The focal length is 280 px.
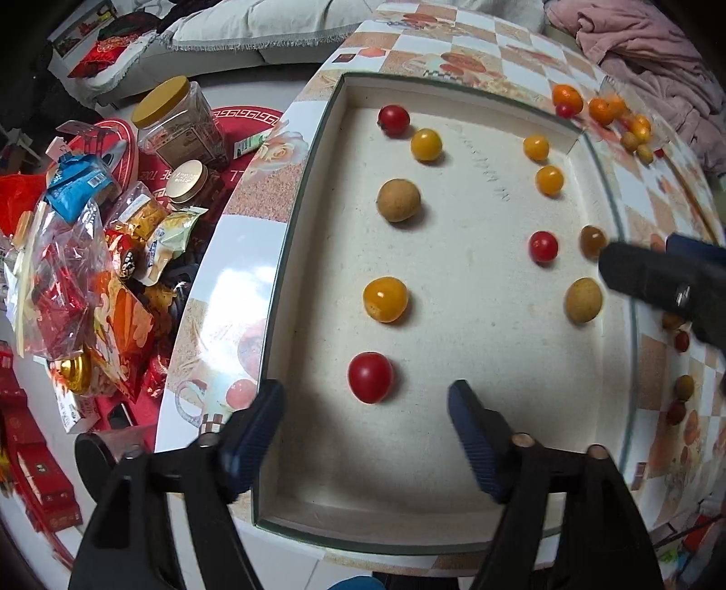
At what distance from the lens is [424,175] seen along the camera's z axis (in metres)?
0.167

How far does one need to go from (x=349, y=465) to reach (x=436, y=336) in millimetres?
83

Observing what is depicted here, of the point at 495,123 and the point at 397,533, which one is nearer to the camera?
the point at 397,533

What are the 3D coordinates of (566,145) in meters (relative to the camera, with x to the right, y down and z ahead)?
(0.177, -0.145, 0.167)

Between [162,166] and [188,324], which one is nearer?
[188,324]

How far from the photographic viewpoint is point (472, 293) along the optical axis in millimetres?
149

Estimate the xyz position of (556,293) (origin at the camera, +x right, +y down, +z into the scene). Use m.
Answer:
(0.121, -0.011, 0.149)

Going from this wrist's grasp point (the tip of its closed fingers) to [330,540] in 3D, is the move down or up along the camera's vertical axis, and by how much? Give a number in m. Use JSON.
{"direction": "down", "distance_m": 0.072}

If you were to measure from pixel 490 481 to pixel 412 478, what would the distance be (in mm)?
79

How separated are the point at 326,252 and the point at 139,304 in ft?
0.778

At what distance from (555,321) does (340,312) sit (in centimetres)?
13.1

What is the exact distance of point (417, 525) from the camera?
11.6 centimetres

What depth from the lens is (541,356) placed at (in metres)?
0.141

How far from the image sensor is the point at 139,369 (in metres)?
0.266

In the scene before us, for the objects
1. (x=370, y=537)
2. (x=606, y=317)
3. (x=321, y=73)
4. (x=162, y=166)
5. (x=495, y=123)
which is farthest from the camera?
(x=162, y=166)

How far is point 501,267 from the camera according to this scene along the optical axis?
0.499ft

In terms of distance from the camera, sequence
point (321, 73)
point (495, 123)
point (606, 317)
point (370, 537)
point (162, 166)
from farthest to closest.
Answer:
point (162, 166) → point (321, 73) → point (495, 123) → point (606, 317) → point (370, 537)

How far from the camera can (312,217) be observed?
150 mm

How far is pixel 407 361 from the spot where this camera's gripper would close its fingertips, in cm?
2.6

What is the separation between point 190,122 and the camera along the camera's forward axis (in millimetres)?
287

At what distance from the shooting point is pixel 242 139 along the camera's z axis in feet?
1.380

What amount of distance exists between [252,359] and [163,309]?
0.238 m

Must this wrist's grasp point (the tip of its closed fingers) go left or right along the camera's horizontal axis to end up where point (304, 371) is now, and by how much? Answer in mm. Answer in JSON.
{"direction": "left", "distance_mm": 32}

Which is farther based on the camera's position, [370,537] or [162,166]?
[162,166]

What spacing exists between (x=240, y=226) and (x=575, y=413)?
25.2 centimetres

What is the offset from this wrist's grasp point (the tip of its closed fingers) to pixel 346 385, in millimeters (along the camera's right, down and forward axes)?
(-9, 5, 10)

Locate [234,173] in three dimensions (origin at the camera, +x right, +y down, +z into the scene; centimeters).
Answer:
(-22.6, -23.6, 40.4)
